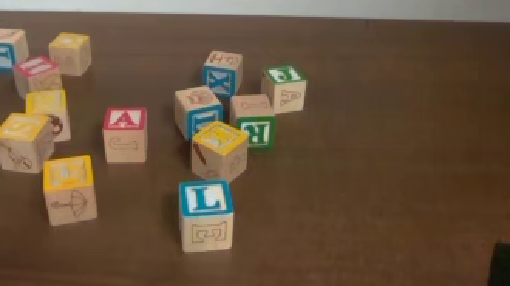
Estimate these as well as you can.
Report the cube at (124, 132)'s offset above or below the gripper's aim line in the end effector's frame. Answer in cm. down 12.0
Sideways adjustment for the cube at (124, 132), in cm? left 5.9
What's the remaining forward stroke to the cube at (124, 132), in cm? 24.5
